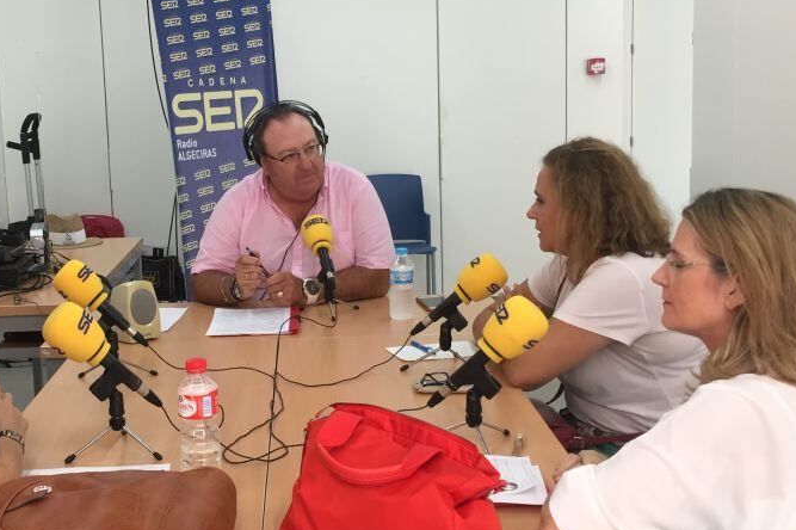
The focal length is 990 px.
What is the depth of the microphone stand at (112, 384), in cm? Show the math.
Edges: (101, 322), (66, 464)
Actual size ≈ 30.7 cm
Apparent size = √((101 − 66)² + (464 − 322)²) = 146 px
Distance from the camera = focal length × actual size / apparent size = 990 × 30.7 / 146 = 208.2 cm
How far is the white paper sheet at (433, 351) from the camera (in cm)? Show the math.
Edges: (389, 352), (474, 348)
Actual size ≈ 23.2 cm
Apparent size = √((474 − 389)² + (352 − 348)²) = 85 px
Distance from the camera = focal length × actual size / apparent size = 990 × 23.2 / 85 = 270.2 cm
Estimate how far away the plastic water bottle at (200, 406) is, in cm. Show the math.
Edges: (197, 357), (201, 467)
Actual size ≈ 22.1 cm
Apparent size = √((201 − 197)² + (467 − 357)²) = 110 px
Distance from the camera = focal length × actual size / apparent size = 990 × 22.1 / 110 = 198.9 cm
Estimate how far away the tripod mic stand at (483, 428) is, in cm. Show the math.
Edges: (455, 391), (504, 451)
Actual size ≈ 16.4 cm
Apparent size = √((504 − 455)² + (451 − 391)²) = 77 px
Distance from the camera = focal length × actual size / apparent size = 990 × 16.4 / 77 = 210.9 cm
